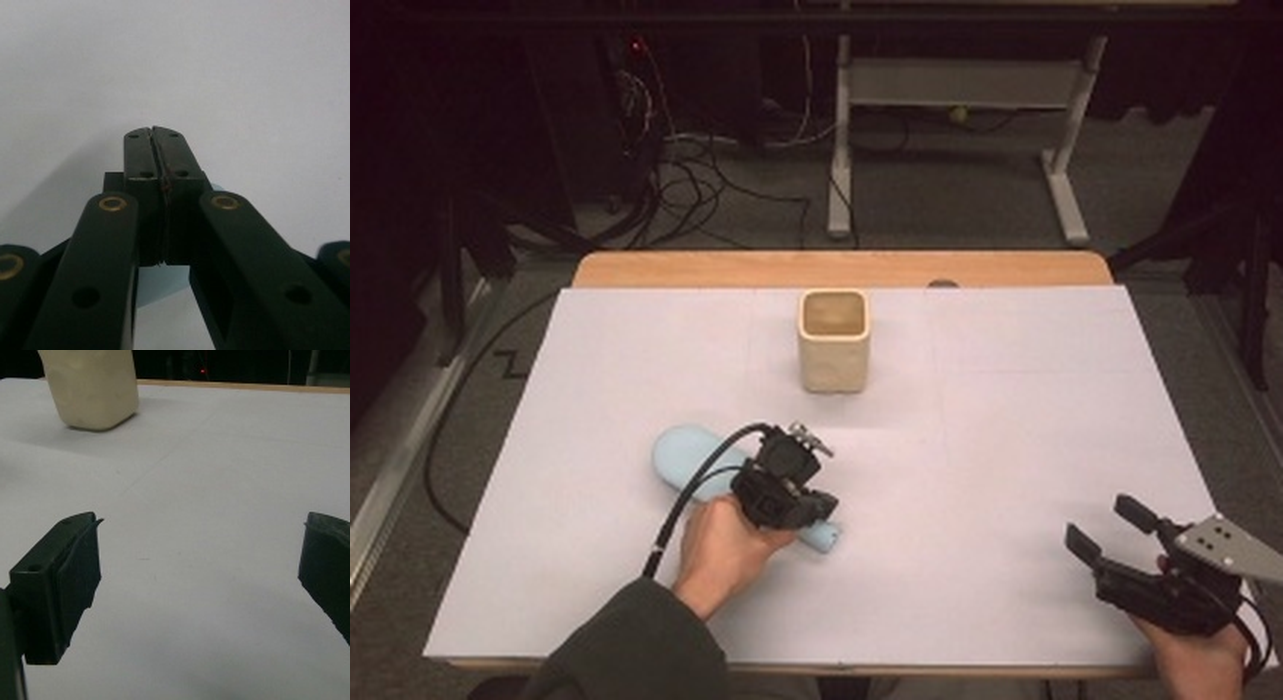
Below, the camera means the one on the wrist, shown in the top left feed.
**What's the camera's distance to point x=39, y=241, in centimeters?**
The camera is 10.8 cm from point x=39, y=241.

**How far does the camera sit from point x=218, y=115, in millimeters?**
142 mm from the camera.

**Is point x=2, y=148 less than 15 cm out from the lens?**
Yes

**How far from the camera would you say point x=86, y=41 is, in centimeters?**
It's 12.7 cm away.

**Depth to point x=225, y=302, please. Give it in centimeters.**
Maybe 7.3 cm.

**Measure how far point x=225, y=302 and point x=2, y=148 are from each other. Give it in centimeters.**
~9.2 cm

